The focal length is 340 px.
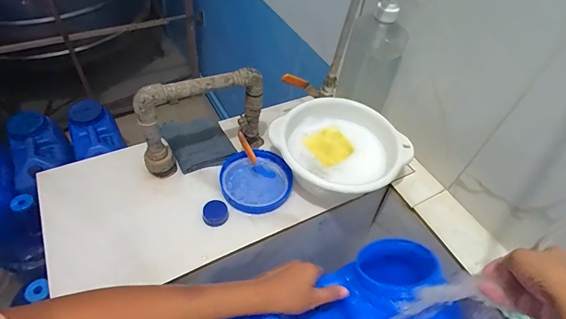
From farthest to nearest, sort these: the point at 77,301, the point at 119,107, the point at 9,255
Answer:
1. the point at 119,107
2. the point at 9,255
3. the point at 77,301

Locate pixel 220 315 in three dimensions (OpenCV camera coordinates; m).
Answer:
(-0.070, 0.176, 0.381)

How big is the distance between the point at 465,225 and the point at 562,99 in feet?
0.82

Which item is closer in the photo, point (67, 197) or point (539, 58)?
point (539, 58)

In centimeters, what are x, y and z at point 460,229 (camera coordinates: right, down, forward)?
(30.0, 11.9, 57.0)

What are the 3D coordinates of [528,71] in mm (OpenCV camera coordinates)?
(322, -115, 442)

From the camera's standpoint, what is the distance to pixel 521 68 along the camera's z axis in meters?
0.45

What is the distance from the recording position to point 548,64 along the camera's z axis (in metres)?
0.42

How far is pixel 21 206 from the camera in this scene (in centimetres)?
93.9

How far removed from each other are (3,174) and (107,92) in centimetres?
96.3

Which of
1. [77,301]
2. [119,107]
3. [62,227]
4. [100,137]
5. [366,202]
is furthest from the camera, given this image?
[119,107]

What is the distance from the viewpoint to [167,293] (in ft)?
1.19

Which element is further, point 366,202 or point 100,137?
point 100,137

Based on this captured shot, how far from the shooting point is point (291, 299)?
417 millimetres

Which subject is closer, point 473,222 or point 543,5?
point 543,5

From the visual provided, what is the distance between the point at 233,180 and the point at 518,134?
42.9 centimetres

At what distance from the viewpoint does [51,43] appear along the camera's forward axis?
1396 mm

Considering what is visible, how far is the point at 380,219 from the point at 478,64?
31.8 cm

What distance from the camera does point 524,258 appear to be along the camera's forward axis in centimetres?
30.9

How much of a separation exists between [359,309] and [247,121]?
1.120 ft

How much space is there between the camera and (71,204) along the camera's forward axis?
1.837 feet

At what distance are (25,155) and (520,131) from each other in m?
1.42

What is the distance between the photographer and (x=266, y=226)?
1.752 feet
